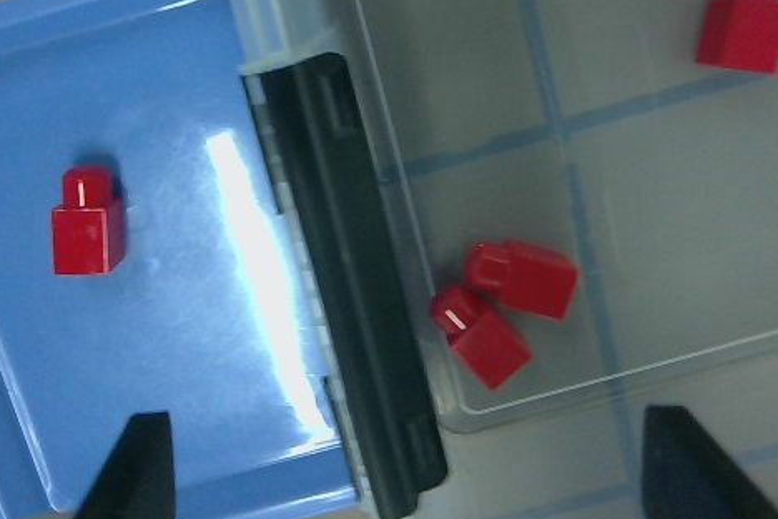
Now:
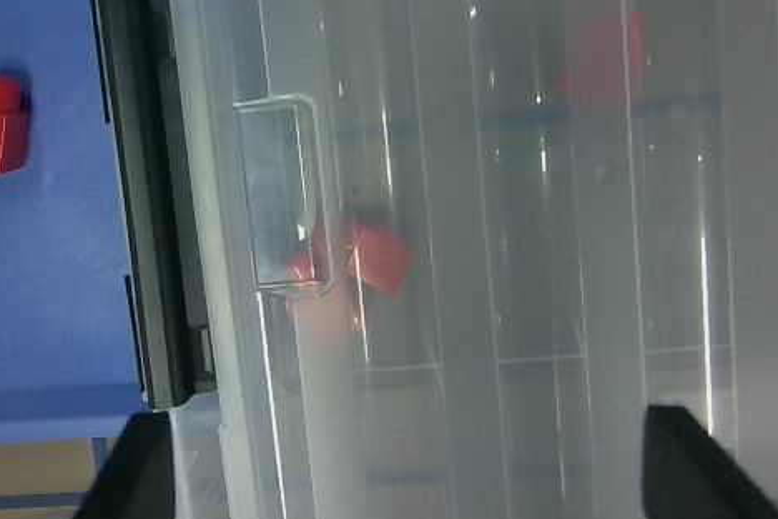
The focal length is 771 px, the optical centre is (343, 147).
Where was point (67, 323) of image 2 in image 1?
[200, 413]
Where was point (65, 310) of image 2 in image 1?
[196, 400]
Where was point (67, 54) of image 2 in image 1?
[151, 126]
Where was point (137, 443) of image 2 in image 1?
on the gripper
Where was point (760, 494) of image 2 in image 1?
on the gripper
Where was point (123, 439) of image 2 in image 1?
on the gripper
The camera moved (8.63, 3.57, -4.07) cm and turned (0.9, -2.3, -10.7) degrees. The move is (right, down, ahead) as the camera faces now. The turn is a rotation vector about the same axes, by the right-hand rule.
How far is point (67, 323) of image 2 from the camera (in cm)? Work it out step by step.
Same point in image 1: (200, 413)
Lens distortion: small
Without the rotation = (200, 413) rotated by (-0.9, 2.3, 10.7) degrees = (183, 396)
Shift in x = 183 - 67 = 116 px
Pixels from centre = 183 - 343 = -160 px
Depth = (focal length * move right - pixels from centre * move ahead) / shift = (771 * 8.63 - (-160) * (-4.07)) / 116 = (6653.73 - 651.2) / 116 = 6002.53 / 116 = 51.7 cm
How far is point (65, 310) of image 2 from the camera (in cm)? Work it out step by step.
Same point in image 1: (196, 400)
Lens distortion: small
Without the rotation = (196, 400) rotated by (-0.9, 2.3, 10.7) degrees = (182, 383)
Shift in x = 182 - 65 = 117 px
Pixels from centre = 182 - 343 = -161 px
Depth = (focal length * move right - pixels from centre * move ahead) / shift = (771 * 8.63 - (-161) * (-4.07)) / 117 = (6653.73 - 655.27) / 117 = 5998.46 / 117 = 51.3 cm
